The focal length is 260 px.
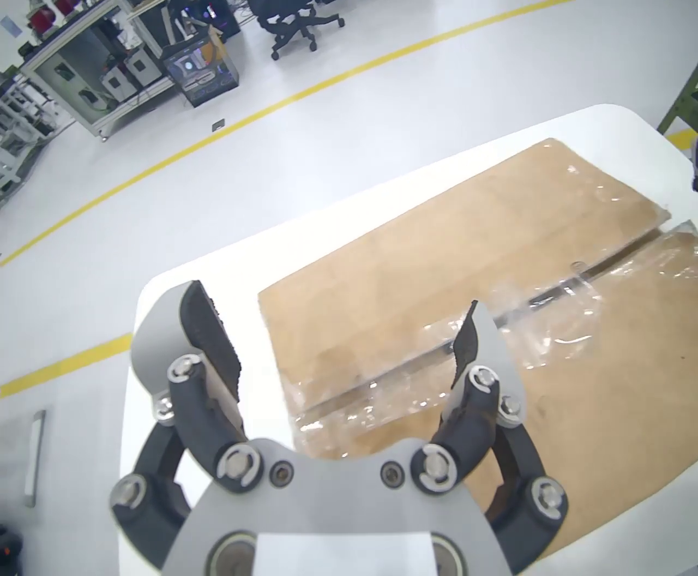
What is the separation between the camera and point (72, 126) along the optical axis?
10.441 feet

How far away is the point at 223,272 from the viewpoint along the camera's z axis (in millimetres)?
492

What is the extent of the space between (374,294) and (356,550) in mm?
174

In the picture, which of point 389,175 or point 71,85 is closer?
point 389,175

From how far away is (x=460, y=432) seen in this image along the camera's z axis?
70mm

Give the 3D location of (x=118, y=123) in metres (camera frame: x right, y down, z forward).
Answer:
(-2.401, -1.825, 2.637)

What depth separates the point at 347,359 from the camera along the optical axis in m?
0.199

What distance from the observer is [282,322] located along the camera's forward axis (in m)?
0.225

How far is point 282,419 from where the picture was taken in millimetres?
352

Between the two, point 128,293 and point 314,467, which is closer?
point 314,467

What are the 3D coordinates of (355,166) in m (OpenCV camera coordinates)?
(0.091, -0.667, 1.391)

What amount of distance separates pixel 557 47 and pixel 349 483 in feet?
7.878

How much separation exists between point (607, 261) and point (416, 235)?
0.437ft

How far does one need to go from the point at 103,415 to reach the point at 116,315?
0.541 m

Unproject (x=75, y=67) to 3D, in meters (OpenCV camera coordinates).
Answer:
(-2.436, -2.057, 2.079)

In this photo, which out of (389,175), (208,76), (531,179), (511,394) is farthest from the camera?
(208,76)

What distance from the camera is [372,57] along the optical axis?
1818 millimetres

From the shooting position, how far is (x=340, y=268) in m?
0.232

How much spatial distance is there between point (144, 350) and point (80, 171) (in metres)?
3.664

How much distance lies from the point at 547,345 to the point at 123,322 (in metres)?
1.792

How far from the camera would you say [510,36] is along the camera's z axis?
5.029 ft

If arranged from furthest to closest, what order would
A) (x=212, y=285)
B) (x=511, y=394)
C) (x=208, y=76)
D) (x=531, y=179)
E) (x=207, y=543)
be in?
1. (x=208, y=76)
2. (x=212, y=285)
3. (x=531, y=179)
4. (x=511, y=394)
5. (x=207, y=543)

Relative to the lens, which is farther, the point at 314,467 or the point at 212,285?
the point at 212,285
